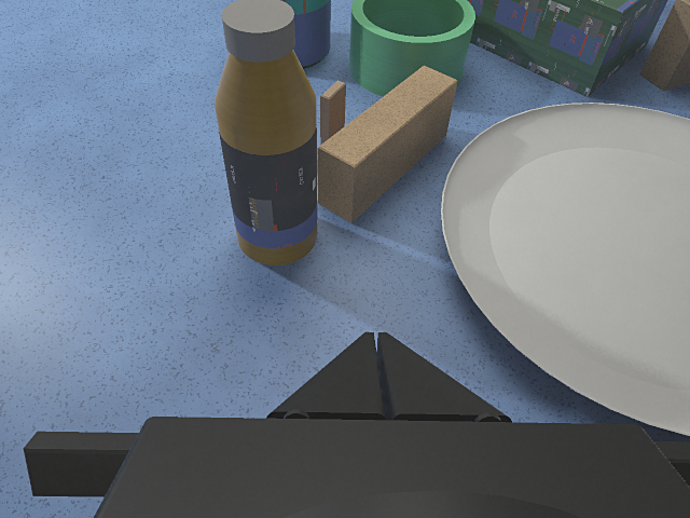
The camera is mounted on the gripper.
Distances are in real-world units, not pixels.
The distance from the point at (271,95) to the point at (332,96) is 0.11m.
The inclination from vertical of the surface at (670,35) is 0 deg.
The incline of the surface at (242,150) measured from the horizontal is 89 deg.
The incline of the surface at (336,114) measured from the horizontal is 90 deg.
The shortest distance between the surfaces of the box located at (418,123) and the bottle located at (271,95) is 0.01m.
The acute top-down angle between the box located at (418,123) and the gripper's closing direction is 52 deg.
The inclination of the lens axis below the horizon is 51 deg.
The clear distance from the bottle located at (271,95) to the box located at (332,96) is 0.05m.
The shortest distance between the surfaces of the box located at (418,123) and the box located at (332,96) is 0.02m.
